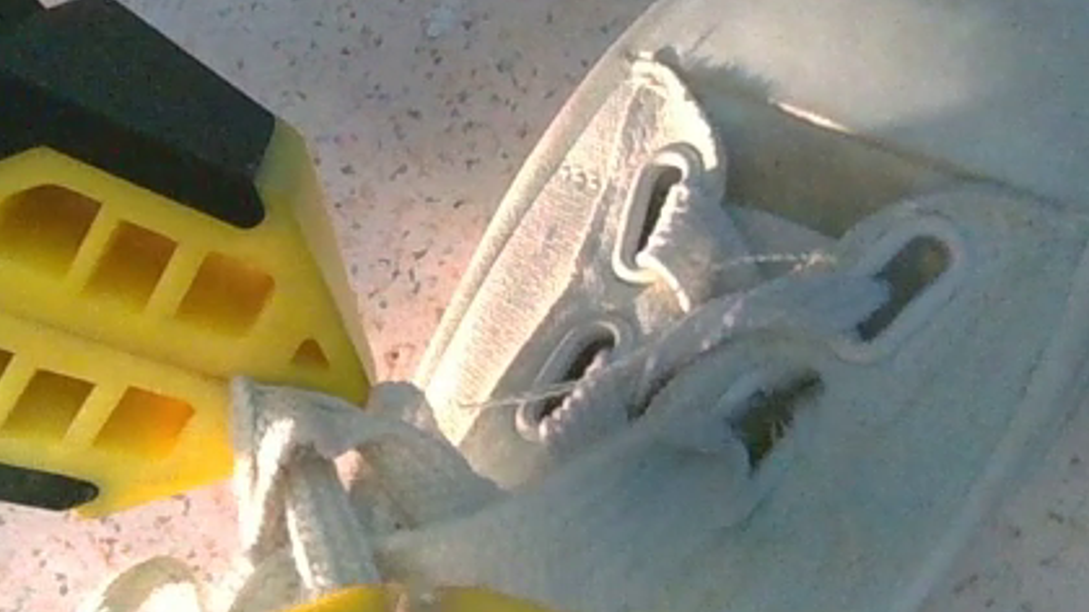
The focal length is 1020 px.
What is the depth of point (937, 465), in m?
0.139
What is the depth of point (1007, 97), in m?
0.140
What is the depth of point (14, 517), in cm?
26.9
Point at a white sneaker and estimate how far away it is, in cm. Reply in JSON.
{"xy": [799, 276], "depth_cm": 13.9}
